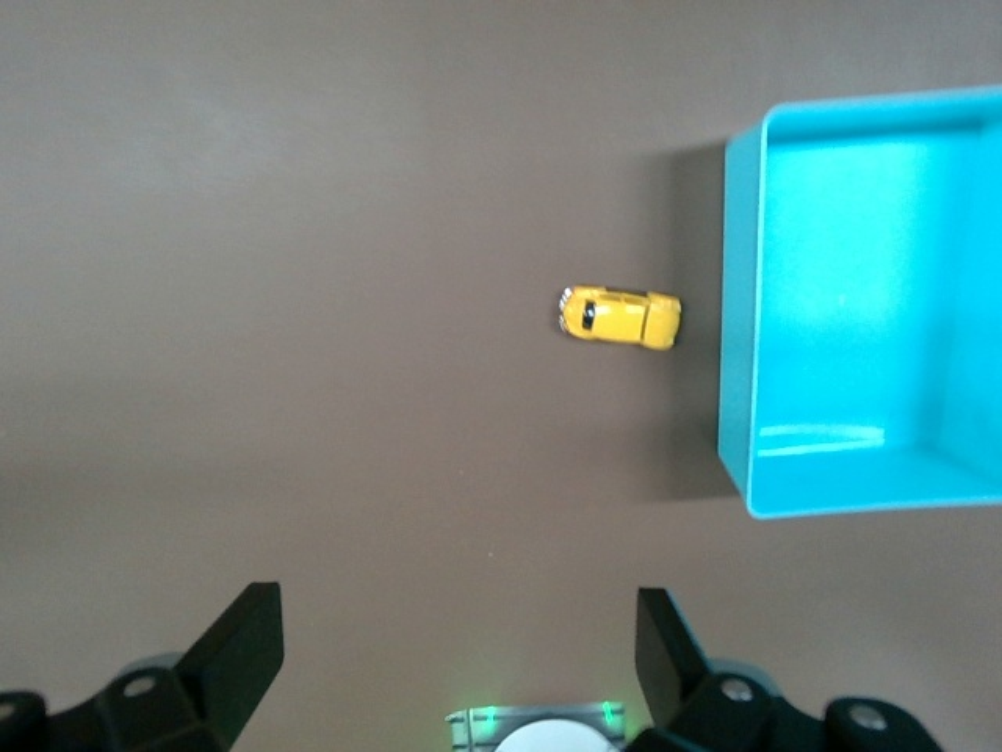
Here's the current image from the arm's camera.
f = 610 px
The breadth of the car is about 4.7 cm.
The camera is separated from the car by 53.0 cm.
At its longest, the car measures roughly 10.7 cm.
